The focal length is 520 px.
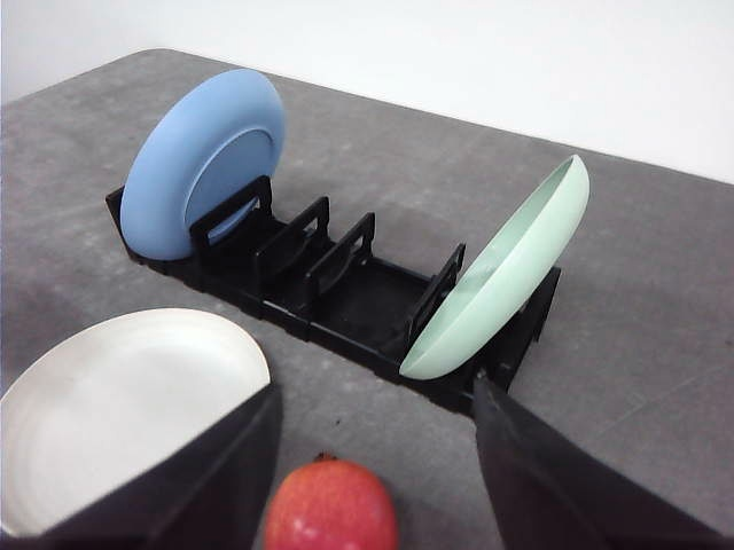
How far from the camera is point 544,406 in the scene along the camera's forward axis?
1.353 feet

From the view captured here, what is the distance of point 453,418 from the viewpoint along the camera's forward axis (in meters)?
0.40

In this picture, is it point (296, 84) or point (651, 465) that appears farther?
point (296, 84)

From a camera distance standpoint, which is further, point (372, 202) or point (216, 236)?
point (372, 202)

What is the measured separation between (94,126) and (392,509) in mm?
709

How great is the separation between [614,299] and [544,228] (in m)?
0.25

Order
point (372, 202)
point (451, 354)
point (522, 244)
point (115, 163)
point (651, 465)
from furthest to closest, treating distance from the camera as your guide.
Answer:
point (115, 163) > point (372, 202) > point (651, 465) > point (451, 354) > point (522, 244)

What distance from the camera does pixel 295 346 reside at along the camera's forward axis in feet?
1.50

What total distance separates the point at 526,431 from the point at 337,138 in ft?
2.23

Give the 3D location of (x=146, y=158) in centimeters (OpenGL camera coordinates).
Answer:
(-17.0, 8.5, -38.5)

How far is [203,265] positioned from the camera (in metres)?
0.49

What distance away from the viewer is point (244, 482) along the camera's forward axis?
9.5 cm

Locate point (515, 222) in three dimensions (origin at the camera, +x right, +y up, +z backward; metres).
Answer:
(0.113, 0.041, -0.422)

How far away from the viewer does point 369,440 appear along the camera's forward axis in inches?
15.35

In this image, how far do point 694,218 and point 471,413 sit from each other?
389 millimetres

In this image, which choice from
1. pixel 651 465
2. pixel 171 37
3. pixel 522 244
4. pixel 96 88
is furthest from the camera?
pixel 171 37

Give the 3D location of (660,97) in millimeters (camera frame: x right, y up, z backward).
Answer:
(346, 215, -638)

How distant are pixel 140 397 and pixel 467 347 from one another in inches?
10.66

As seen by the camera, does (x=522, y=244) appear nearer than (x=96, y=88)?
Yes

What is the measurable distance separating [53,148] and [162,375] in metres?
0.46

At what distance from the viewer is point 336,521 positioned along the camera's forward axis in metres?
0.28

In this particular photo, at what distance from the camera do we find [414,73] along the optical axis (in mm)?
777

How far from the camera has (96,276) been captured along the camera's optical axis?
0.52m
